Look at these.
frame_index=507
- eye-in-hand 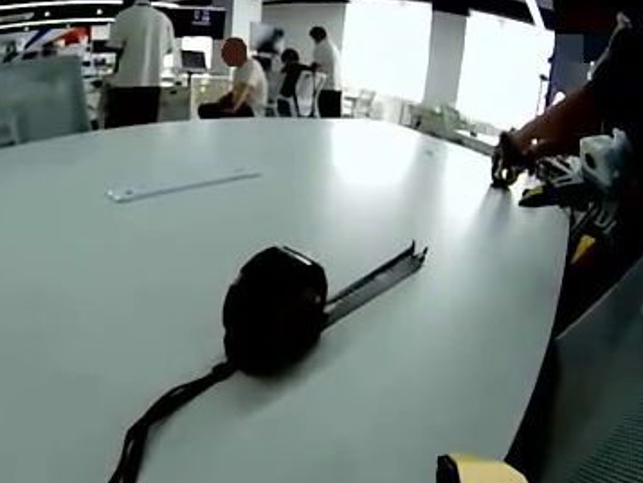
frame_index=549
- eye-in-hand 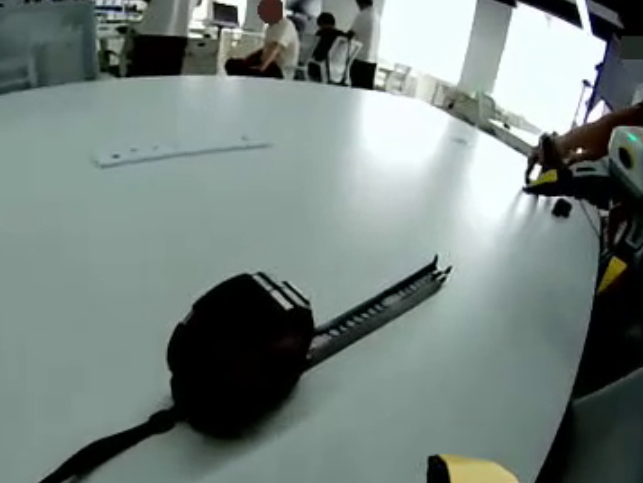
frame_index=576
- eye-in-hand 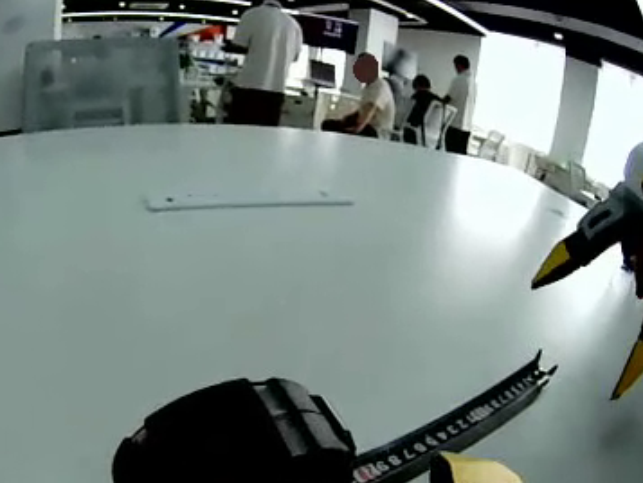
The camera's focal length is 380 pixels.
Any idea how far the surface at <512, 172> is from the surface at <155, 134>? 1.436 m
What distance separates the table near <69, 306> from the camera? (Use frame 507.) 0.288 m
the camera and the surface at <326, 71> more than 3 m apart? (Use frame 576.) yep
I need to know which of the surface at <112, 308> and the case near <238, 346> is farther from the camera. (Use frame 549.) the surface at <112, 308>
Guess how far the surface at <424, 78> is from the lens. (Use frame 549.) 5.355 m
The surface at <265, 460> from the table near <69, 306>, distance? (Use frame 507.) 0.226 m
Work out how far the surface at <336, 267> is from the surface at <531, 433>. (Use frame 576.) 0.233 m
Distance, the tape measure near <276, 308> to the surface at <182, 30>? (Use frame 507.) 4.489 m
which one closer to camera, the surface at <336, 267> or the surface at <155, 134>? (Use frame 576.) the surface at <336, 267>
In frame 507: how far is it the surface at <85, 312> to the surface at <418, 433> 0.298 m
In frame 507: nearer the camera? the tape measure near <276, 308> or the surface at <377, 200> the tape measure near <276, 308>
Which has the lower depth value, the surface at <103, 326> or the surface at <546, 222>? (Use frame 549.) the surface at <103, 326>
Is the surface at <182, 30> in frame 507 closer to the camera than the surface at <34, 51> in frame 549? nope
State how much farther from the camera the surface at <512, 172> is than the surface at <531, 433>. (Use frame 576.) 1.312 m
